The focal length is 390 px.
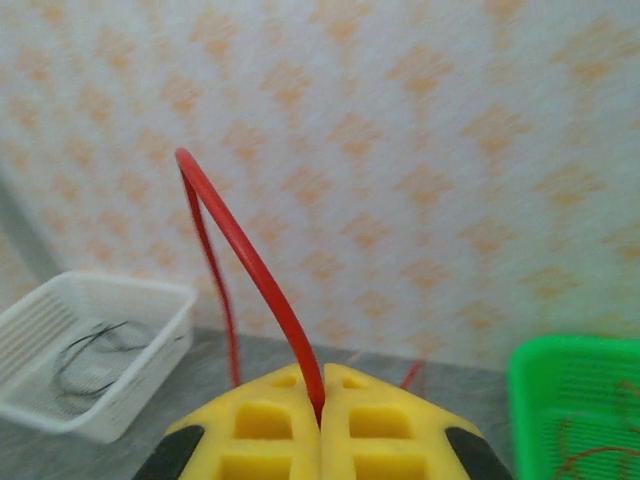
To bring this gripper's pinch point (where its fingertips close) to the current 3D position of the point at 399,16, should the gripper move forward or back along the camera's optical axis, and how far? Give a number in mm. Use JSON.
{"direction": "forward", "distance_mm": 260}

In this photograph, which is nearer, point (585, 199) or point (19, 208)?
point (585, 199)

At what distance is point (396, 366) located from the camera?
0.581m

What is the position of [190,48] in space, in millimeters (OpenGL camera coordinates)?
(-150, 211, -435)

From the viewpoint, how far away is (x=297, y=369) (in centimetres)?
8.6

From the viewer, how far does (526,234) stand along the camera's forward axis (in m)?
0.430

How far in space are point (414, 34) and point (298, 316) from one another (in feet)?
1.407

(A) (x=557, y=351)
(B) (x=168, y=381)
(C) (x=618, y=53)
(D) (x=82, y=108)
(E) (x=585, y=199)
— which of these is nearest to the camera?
(C) (x=618, y=53)

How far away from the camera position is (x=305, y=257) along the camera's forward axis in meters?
0.552

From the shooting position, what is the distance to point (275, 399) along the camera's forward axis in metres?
0.072

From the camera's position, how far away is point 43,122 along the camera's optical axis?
57.1cm

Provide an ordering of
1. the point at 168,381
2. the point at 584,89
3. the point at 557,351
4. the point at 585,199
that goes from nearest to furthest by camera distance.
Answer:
the point at 584,89 → the point at 585,199 → the point at 557,351 → the point at 168,381

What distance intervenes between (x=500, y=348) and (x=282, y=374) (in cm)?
52.4

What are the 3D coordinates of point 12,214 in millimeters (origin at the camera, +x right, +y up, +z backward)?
(-555, 40, -690)

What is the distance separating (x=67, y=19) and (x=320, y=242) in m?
0.410

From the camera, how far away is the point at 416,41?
360mm

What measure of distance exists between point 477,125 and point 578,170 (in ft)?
0.349

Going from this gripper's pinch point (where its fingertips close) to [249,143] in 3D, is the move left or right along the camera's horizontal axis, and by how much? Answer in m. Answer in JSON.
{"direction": "left", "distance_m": 0.092}

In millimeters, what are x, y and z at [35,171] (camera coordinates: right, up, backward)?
(-475, 107, -637)

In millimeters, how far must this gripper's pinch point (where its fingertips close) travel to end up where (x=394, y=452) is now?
37

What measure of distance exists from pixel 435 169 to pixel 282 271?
0.891 ft

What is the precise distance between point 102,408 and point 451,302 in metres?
0.458

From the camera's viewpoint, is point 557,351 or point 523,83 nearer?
point 523,83

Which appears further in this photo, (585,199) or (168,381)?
(168,381)

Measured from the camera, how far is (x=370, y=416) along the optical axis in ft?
0.232

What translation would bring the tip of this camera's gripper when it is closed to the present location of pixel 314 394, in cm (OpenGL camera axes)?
(-0.2, 0.6, 2.1)

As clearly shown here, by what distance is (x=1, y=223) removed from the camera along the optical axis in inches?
26.83
